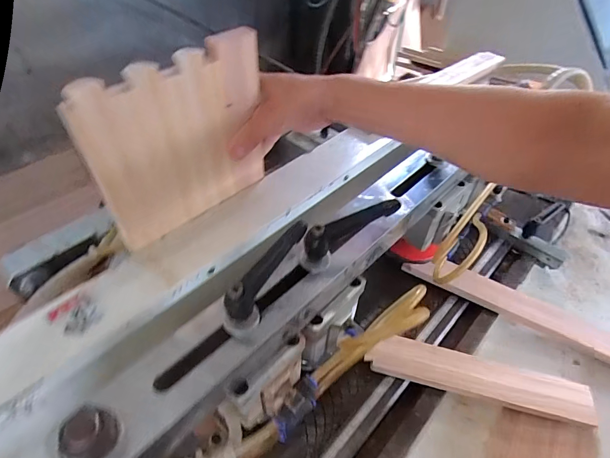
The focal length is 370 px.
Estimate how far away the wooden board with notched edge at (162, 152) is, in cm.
32.4
